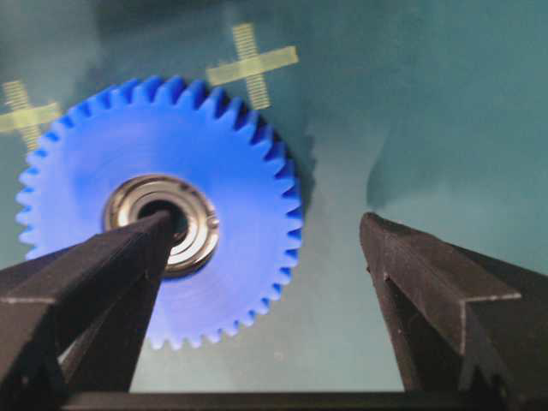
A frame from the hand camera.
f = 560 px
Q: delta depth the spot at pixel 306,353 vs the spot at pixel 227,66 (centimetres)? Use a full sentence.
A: The spot at pixel 306,353 is farther from the camera than the spot at pixel 227,66 by 3.7 centimetres.
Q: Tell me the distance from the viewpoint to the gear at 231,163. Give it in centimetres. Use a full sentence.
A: The distance from the camera to the gear at 231,163 is 15.5 centimetres.
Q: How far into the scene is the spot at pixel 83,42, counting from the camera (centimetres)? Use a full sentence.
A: The camera sees the spot at pixel 83,42 at a depth of 16.2 centimetres.
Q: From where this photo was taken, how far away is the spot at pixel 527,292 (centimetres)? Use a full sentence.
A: Measured from the camera, the spot at pixel 527,292 is 9.3 centimetres away.
